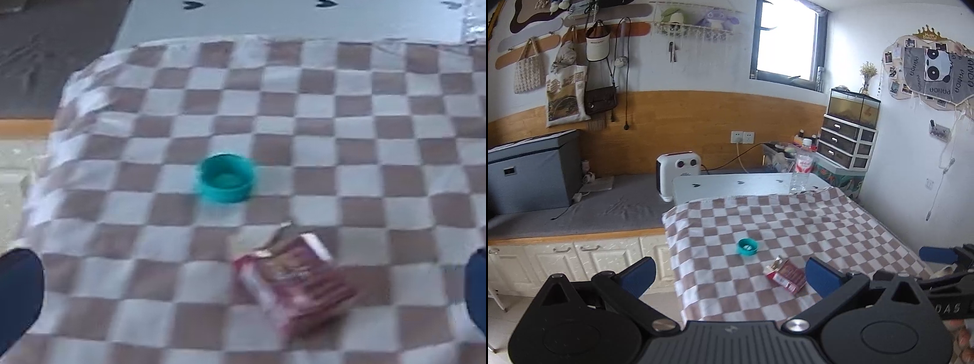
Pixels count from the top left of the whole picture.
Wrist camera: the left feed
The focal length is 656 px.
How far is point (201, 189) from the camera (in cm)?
52.8
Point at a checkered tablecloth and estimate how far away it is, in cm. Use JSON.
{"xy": [422, 134], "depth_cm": 60.0}
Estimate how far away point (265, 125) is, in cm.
61.4
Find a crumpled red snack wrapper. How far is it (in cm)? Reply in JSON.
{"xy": [295, 281], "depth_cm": 42.1}
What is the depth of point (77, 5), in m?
1.376
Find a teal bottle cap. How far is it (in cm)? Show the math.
Location: (225, 178)
Opposite edges: (196, 179), (256, 179)
Apparent size = 256 - 196 = 60 px
True size ≈ 5.0 cm
Depth = focal length * true size / apparent size = 656 * 5.0 / 60 = 54.7 cm
